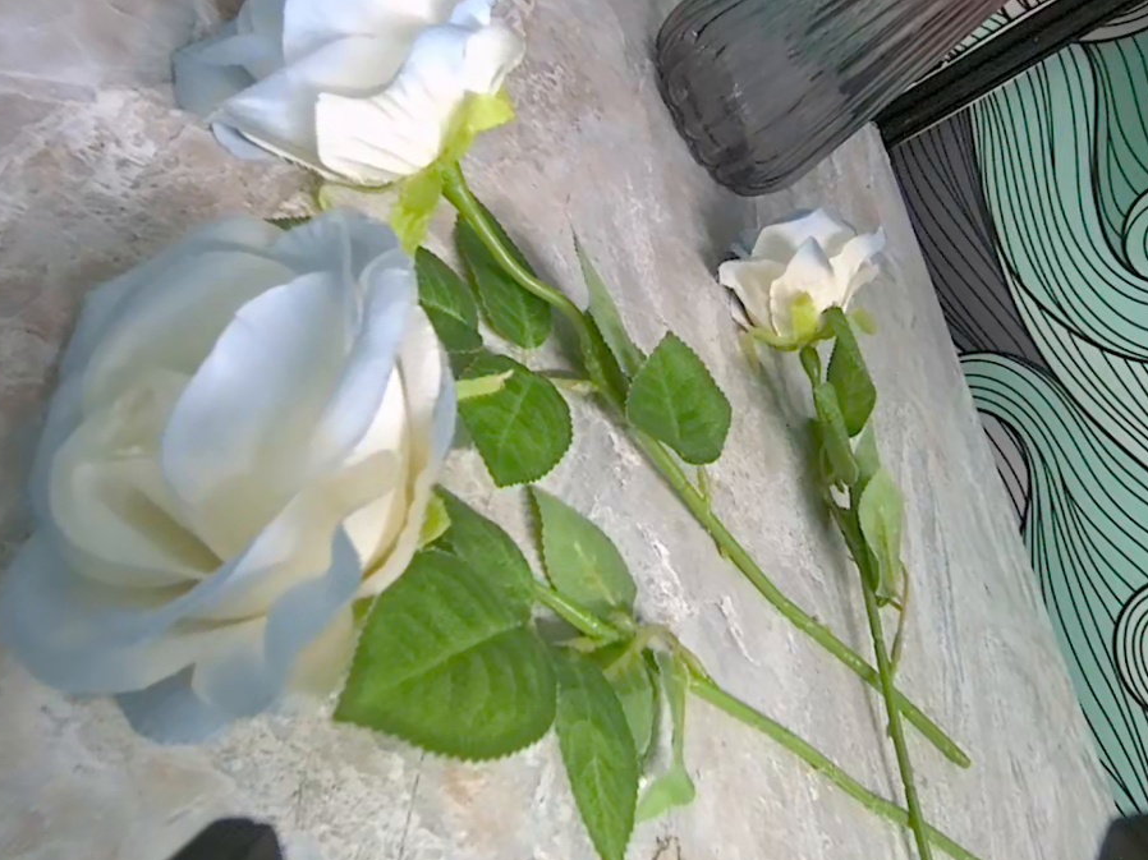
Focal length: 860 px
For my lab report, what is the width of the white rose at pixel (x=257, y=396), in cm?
6.5 cm
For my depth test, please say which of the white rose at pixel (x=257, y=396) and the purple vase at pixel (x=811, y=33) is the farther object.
the purple vase
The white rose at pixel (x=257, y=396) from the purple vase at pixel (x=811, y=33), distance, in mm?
336 mm
